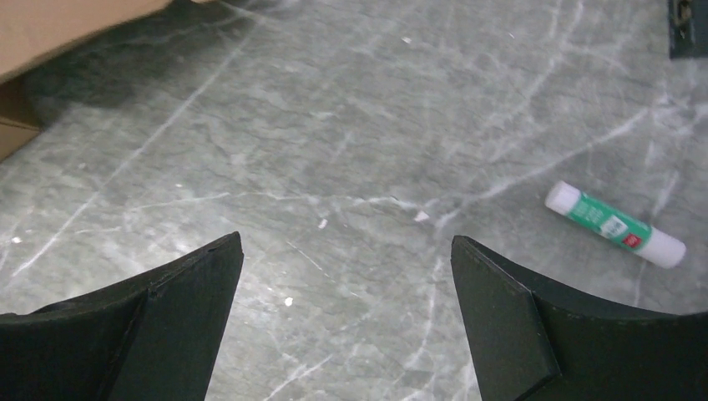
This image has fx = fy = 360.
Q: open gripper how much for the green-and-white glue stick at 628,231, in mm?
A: 19 mm
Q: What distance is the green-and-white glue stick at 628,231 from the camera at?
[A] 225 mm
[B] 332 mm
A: A
